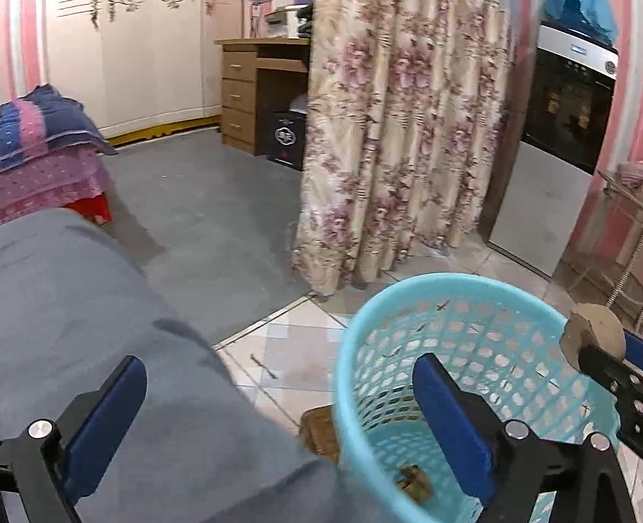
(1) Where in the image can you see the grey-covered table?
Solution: column 66, row 301
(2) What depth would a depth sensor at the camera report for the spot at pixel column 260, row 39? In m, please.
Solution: I'd say 1.595 m.
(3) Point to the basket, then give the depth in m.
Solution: column 389, row 322, 0.289 m
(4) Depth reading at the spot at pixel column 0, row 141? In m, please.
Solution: 0.649 m or so.
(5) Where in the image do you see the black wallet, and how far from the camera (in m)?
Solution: I don't see any black wallet in this image.
